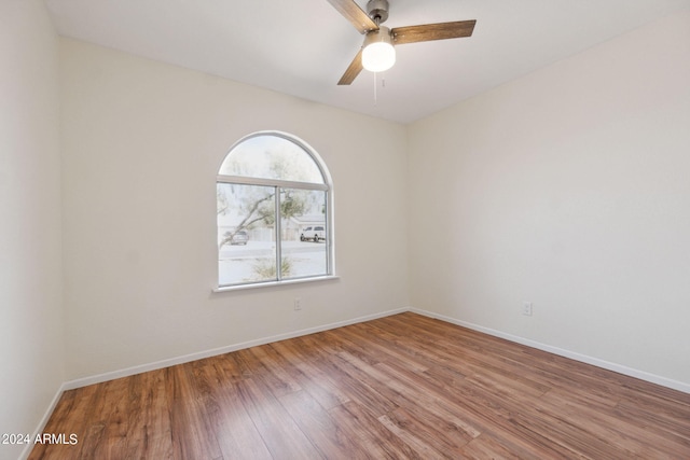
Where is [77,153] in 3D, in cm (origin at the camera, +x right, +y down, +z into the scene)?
(-203, -58, 215)

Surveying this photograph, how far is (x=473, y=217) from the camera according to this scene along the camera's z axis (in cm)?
326

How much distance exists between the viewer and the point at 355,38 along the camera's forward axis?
2195 mm

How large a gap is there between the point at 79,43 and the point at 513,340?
15.0 ft

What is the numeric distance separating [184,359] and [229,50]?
268cm

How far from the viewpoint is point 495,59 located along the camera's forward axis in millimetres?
2510

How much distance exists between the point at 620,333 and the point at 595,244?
72 cm

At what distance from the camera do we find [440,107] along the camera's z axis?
3.49 m

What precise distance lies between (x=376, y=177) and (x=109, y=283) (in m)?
2.99

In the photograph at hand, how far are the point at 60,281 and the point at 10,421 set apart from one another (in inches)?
40.3

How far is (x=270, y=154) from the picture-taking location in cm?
311

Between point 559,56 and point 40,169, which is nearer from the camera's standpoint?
point 40,169

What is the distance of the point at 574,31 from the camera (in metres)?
2.15

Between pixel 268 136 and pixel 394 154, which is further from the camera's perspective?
pixel 394 154

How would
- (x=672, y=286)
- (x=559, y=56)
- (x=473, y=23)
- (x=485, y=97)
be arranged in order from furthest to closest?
(x=485, y=97), (x=559, y=56), (x=672, y=286), (x=473, y=23)

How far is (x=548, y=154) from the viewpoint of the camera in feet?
8.60

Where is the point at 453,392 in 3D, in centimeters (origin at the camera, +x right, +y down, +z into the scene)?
(76, 114, 198)

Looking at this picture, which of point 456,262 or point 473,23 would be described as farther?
point 456,262

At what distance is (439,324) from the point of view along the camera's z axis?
3.44m

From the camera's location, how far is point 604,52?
2266mm

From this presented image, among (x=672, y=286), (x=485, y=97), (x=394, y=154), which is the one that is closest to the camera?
(x=672, y=286)

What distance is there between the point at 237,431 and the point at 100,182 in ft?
6.89

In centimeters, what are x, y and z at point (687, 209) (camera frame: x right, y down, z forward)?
(235, -14, 195)
